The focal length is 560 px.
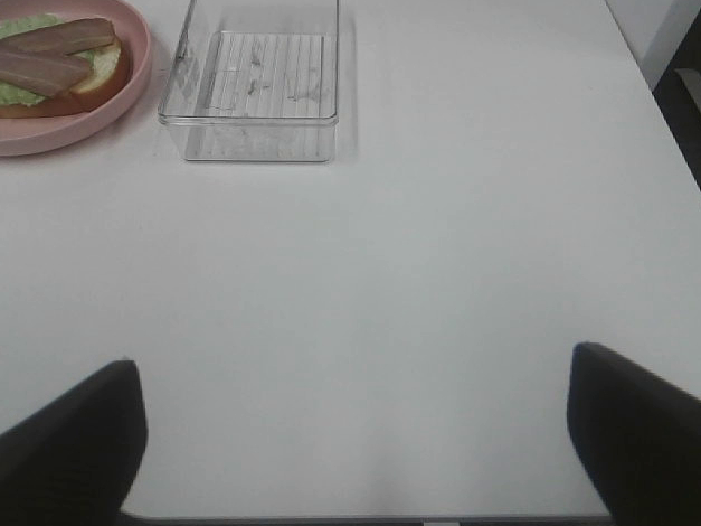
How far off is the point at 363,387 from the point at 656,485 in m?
0.258

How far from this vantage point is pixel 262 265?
1.285 feet

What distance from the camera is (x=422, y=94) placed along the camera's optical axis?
492 mm

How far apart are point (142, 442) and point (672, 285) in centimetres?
37.7

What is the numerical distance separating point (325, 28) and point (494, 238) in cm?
28.1

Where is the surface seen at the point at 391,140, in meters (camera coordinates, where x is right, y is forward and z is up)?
(0.034, 0.461, 0.102)

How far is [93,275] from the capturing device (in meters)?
0.385

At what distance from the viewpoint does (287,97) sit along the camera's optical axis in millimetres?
488

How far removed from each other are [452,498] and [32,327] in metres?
0.278

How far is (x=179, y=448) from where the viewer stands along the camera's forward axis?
12.77 inches

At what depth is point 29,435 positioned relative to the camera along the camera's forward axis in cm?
8.7

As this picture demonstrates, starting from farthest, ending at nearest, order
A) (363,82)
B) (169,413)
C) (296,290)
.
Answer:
1. (363,82)
2. (296,290)
3. (169,413)

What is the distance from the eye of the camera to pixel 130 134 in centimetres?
45.9

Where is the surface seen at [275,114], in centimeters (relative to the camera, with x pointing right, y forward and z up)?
(-6.4, 47.6, 12.7)

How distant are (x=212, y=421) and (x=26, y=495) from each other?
26.3 centimetres

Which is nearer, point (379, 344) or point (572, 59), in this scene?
point (379, 344)

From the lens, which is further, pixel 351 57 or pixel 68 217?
pixel 351 57

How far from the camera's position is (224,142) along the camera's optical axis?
427 mm

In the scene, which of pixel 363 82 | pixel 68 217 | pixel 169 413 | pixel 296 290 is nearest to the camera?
pixel 169 413

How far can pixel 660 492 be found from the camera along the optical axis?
93 millimetres

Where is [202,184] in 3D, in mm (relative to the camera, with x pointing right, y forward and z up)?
(-114, 432, 61)

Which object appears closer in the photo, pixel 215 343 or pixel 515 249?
pixel 215 343

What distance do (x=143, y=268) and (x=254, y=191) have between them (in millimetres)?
99
